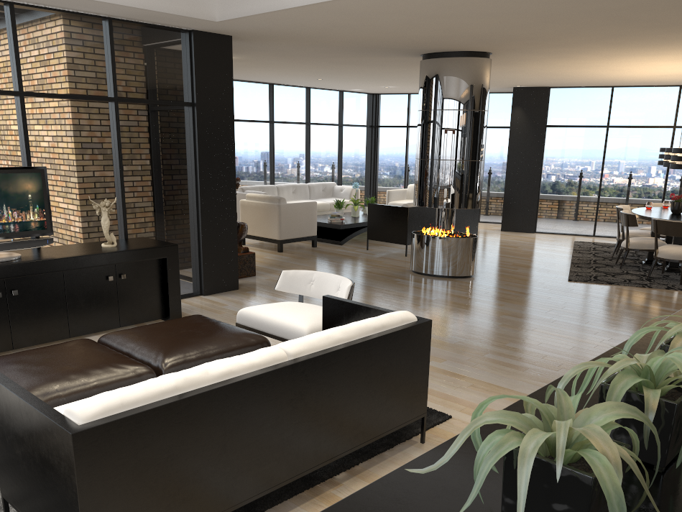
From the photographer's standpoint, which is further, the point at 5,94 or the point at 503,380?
the point at 5,94

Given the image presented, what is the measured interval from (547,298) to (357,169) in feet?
26.5

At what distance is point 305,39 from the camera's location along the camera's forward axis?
7.14m

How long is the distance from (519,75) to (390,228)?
127 inches

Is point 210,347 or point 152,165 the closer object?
point 210,347

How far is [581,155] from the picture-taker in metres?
12.3

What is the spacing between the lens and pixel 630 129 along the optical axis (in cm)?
1192

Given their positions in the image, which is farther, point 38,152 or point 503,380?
point 38,152

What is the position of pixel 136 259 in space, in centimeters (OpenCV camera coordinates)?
(-182, 4, 565)

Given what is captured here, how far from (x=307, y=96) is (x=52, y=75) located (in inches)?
314

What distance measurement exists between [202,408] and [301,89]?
11474mm

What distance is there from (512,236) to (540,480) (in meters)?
11.7

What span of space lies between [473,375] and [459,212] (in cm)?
627

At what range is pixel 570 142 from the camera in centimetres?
1233

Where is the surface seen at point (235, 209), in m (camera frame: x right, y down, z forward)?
(-1.19, -0.52, 7.24)

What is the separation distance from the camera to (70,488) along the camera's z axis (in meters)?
2.11

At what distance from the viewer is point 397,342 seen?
3.28 meters

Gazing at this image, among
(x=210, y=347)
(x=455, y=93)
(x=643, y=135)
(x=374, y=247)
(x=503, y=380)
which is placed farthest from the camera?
(x=643, y=135)

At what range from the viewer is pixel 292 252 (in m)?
10.0

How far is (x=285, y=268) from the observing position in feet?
28.6

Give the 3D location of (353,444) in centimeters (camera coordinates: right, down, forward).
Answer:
(7, 95, 313)

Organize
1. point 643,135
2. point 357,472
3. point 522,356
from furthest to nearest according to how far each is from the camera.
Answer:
1. point 643,135
2. point 522,356
3. point 357,472

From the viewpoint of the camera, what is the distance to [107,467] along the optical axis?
214cm
